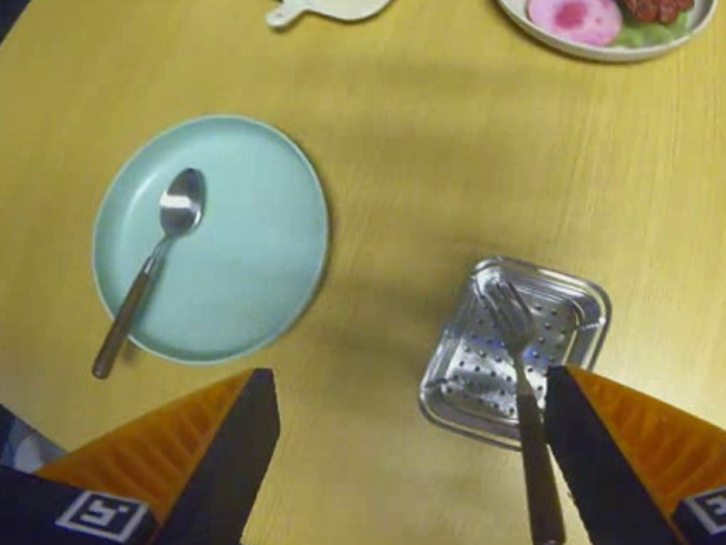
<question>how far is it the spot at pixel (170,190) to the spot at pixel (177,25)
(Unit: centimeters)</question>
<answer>21.7 cm</answer>
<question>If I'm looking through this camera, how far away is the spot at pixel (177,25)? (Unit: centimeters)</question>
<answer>47.5 cm</answer>
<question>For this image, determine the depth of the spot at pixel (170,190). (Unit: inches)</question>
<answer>16.3 in</answer>
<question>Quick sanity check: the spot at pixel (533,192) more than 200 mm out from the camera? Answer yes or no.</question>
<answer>yes</answer>
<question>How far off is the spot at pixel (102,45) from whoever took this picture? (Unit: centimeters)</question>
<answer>49.6 cm</answer>
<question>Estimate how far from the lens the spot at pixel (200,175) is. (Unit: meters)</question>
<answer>0.416 m</answer>
